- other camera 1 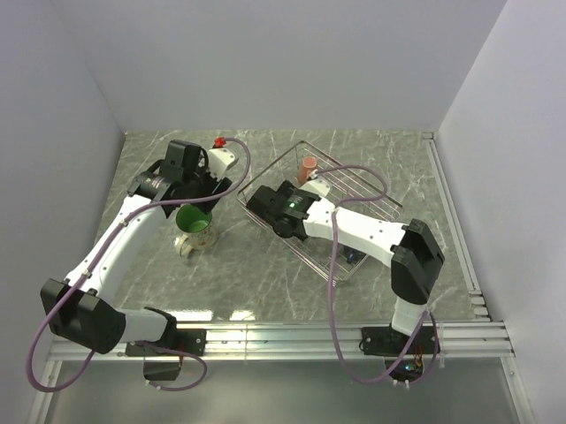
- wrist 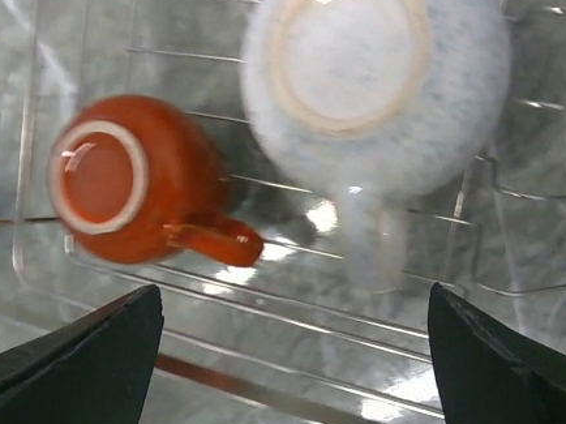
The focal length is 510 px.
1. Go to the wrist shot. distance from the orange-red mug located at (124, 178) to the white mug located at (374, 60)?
roughly 124 millimetres
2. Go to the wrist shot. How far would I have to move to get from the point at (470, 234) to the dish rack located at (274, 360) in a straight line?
roughly 134 millimetres
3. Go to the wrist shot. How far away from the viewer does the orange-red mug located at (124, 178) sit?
roughly 228 millimetres
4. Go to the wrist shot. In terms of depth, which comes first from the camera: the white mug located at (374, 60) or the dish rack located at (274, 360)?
the white mug
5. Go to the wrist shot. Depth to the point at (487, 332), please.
roughly 105 millimetres
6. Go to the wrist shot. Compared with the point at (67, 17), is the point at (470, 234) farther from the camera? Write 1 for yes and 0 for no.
0
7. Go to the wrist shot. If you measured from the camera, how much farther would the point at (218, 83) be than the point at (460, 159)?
roughly 137 millimetres
